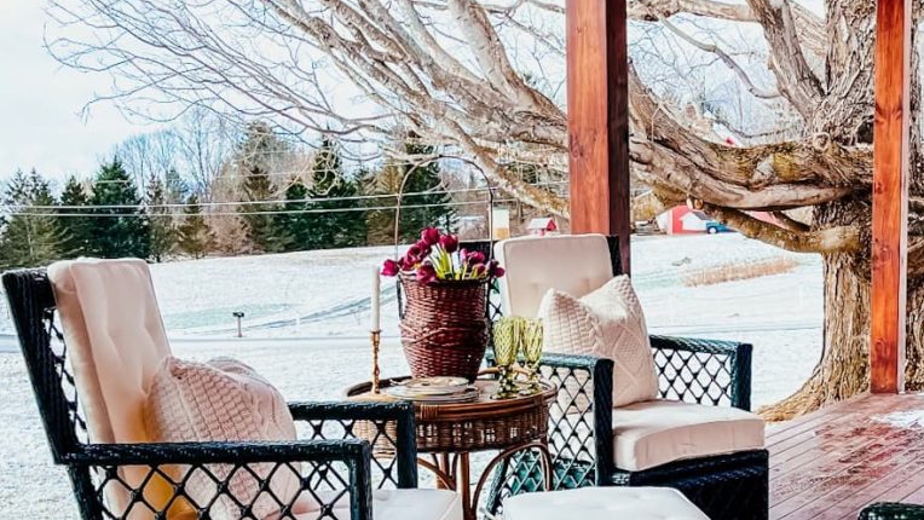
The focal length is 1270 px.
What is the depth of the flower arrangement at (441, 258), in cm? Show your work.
Endpoints: (380, 271), (502, 271)
Physical span ≈ 31.3 cm
Span in pixels = 502 - 380 = 122 px
Depth = focal length · physical span / span in pixels = 1270 · 31.3 / 122 = 325.8 cm
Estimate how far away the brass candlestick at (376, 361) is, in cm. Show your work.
Endpoints: (375, 330), (375, 394)
Physical span ≈ 16.0 cm
Span in pixels = 394 - 330 = 64 px
Depth = focal length · physical span / span in pixels = 1270 · 16.0 / 64 = 317.5 cm
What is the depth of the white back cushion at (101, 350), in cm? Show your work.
Endpoints: (93, 258), (138, 443)
Physical span ≈ 37.7 cm
Span in pixels = √((138 - 93)² + (443 - 258)²) = 190 px
Depth = focal length · physical span / span in pixels = 1270 · 37.7 / 190 = 252.0 cm
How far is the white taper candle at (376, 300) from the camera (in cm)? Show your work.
Endpoints: (376, 268), (376, 333)
Physical span ≈ 15.7 cm
Span in pixels = 333 - 268 = 65 px
Depth = focal length · physical span / span in pixels = 1270 · 15.7 / 65 = 306.8 cm
